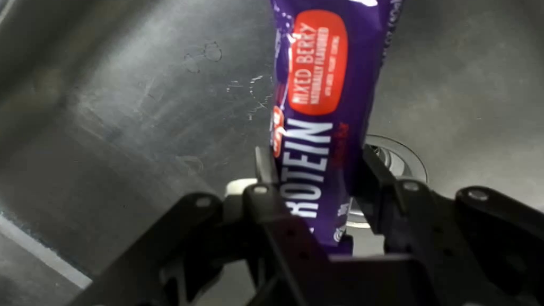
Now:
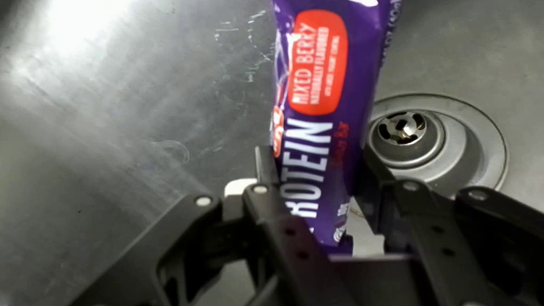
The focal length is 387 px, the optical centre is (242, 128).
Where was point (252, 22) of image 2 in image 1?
[253, 82]
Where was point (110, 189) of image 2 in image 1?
[143, 189]
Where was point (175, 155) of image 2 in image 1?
[192, 166]
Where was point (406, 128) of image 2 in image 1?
hidden
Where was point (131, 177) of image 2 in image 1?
[158, 181]
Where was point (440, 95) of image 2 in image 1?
[380, 136]
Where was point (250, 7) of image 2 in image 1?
[252, 73]
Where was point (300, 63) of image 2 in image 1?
moved
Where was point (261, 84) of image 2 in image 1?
[257, 121]
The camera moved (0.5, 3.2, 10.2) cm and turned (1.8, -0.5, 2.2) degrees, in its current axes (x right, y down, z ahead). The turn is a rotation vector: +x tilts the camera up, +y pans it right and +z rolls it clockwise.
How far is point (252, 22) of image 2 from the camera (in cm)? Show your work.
Match in image 1: (253, 82)
Lens distortion: small
Without the rotation = (253, 82) rotated by (-1.8, 0.5, -2.2) degrees = (255, 94)
Disparity in y = 94 − 22 = 72 px
Pixels from centre = 94 − 128 = -34 px
Depth = (focal length × move down − pixels from centre × move ahead) ÷ disparity = (387 × 3.2 − (-34) × 10.2) ÷ 72 = (1238.4 − (-346.8)) ÷ 72 = 1585.2 ÷ 72 = 22.0 cm
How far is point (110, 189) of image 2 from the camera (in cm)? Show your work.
Match in image 1: (143, 189)
Lens distortion: small
Without the rotation = (143, 189) rotated by (-1.8, 0.5, -2.2) degrees = (149, 205)
Disparity in x = 149 − 110 = 39 px
Pixels from centre = 149 − 242 = -93 px
Depth = (focal length × move right − pixels from centre × move ahead) ÷ disparity = (387 × 0.5 − (-93) × 10.2) ÷ 39 = (193.5 − (-948.6)) ÷ 39 = 1142.1 ÷ 39 = 29.3 cm
